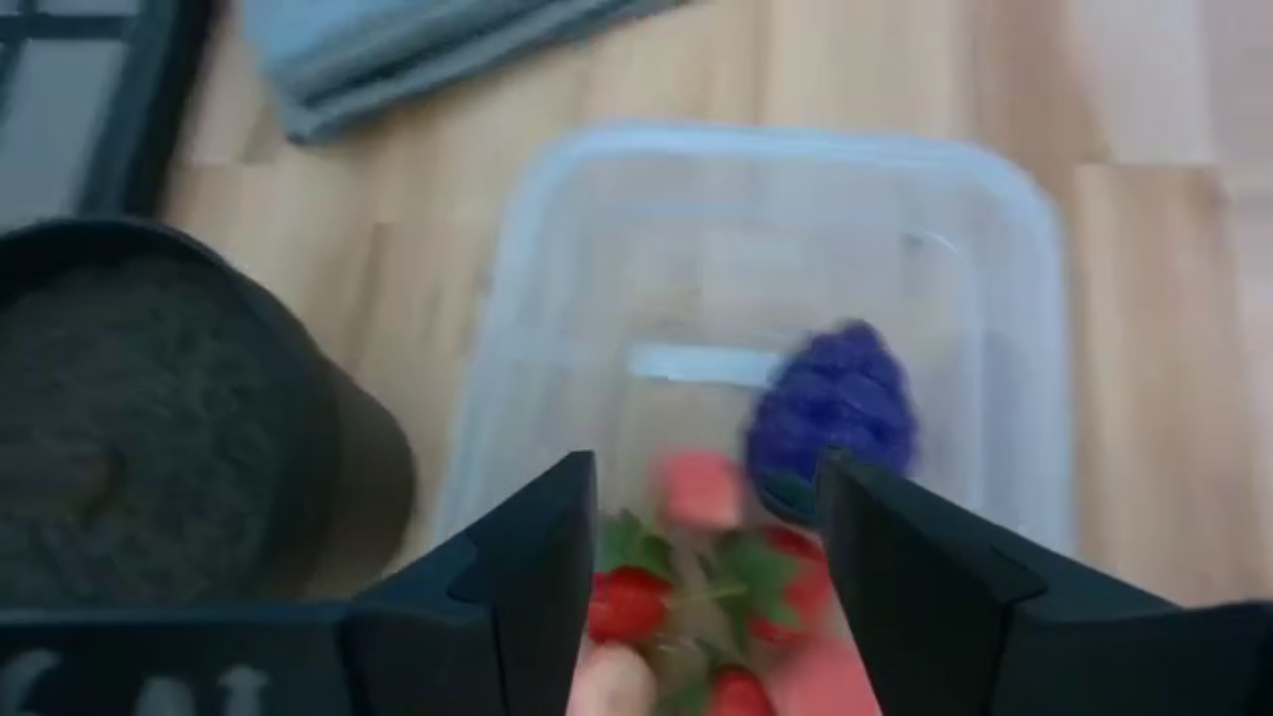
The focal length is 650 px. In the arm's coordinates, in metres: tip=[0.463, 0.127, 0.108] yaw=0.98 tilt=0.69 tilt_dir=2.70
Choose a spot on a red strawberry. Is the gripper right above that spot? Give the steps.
Red strawberry: pixel (625, 607)
Going straight down, the gripper lands at: (713, 518)
Error right in the image ≈ -0.025 m
Error up in the image ≈ -0.024 m
Image right, in the arm's axes = (cos(yaw), sin(yaw)) = (cos(0.98), sin(0.98)) = (0.557, 0.830)
Image up, in the arm's axes = (-sin(yaw), cos(yaw)) = (-0.830, 0.557)
Move = error right × image right + error up × image up = -0.025 × (0.557, 0.830) + (-0.024) × (-0.830, 0.557) = (0.006, -0.034) m
Target = tip + move = (0.463, 0.127) + (0.006, -0.034) = (0.469, 0.093) m
Distance to move = √(0.006² + (-0.034)²) = 0.035 m
Lined up (within 0.02 m)? 0.035 ≥ 0.02, so no
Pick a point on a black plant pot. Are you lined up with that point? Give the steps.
Black plant pot: pixel (339, 510)
Going straight down, the gripper lands at: (713, 518)
Error right in the image ≈ -0.092 m
Error up in the image ≈ -0.001 m
Image right, in the arm's axes = (cos(yaw), sin(yaw)) = (cos(0.98), sin(0.98)) = (0.557, 0.830)
Image up, in the arm's axes = (-sin(yaw), cos(yaw)) = (-0.830, 0.557)
Move = error right × image right + error up × image up = -0.092 × (0.557, 0.830) + (-0.001) × (-0.830, 0.557) = (-0.050, -0.077) m
Target = tip + move = (0.463, 0.127) + (-0.050, -0.077) = (0.413, 0.050) m
Distance to move = √((-0.050)² + (-0.077)²) = 0.092 m
Lined up (within 0.02 m)? 0.092 ≥ 0.02, so no
